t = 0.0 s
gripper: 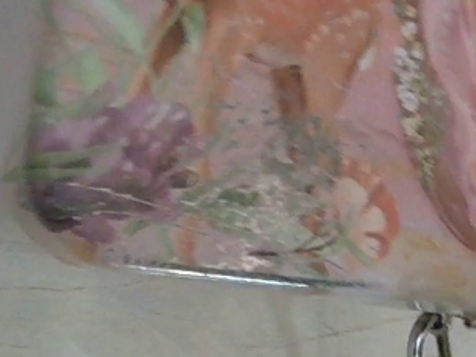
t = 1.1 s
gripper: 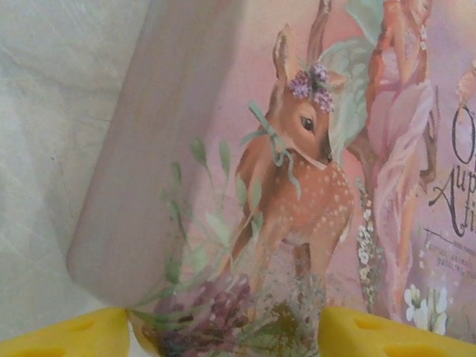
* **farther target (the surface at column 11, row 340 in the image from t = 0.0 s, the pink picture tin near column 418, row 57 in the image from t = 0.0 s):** The surface at column 11, row 340 in the image from t = 0.0 s
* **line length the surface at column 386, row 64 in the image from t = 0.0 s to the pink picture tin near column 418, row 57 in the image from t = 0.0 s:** 9 millimeters
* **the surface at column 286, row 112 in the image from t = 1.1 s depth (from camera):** 94 millimeters
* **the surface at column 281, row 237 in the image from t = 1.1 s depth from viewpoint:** 91 millimeters
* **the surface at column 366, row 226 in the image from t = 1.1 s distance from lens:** 114 millimeters
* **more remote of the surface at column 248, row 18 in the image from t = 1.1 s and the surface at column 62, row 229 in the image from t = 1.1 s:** The surface at column 62, row 229 in the image from t = 1.1 s
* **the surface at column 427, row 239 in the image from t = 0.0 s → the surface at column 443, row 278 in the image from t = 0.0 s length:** 10 millimeters
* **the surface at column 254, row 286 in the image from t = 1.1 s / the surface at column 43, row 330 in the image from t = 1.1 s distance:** 48 millimeters
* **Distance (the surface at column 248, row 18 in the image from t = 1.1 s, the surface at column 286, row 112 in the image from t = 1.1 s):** 25 millimeters
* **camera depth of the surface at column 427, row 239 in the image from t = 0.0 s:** 115 millimeters
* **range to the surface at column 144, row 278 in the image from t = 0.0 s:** 176 millimeters
